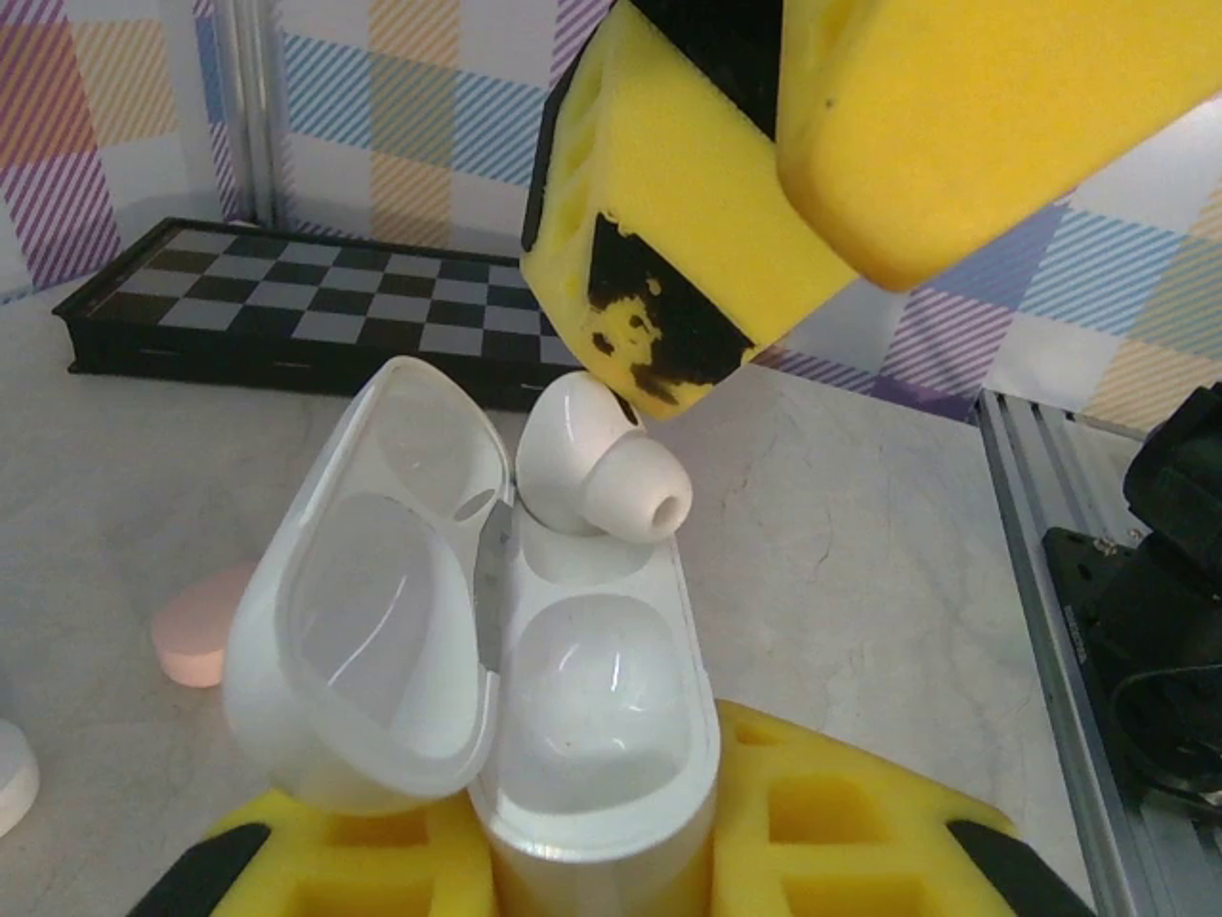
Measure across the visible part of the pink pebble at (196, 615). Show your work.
Physical size: about 4.5 cm
Edge pixels: (176, 683), (209, 577)
Size in the image = sqrt((209 - 176)^2 + (683 - 577)^2) = 111 px
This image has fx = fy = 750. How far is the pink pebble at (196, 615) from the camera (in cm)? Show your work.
Depth = focal length * physical size / size in the image = 750 * 4.5 / 111 = 30.4 cm
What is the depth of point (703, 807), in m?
0.056
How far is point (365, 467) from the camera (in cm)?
7.0
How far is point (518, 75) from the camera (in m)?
0.658
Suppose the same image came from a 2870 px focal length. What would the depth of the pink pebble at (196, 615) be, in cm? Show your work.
Depth = focal length * physical size / size in the image = 2870 * 4.5 / 111 = 116.4 cm
